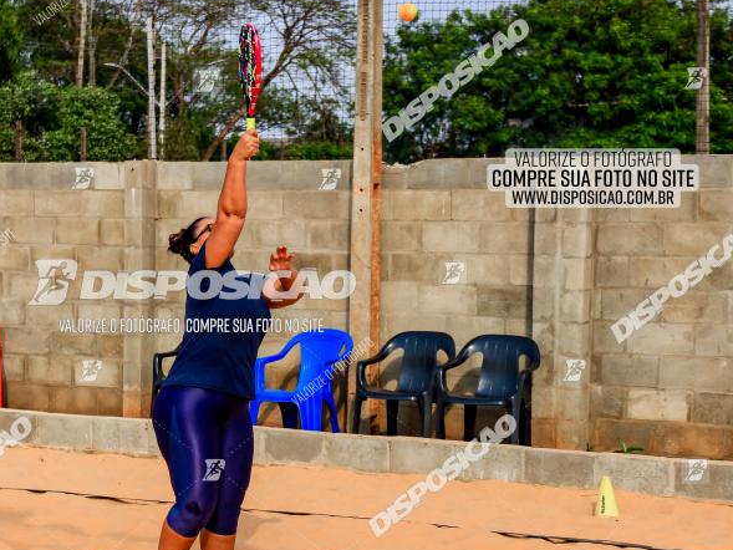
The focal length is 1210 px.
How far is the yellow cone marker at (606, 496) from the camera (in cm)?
684.0
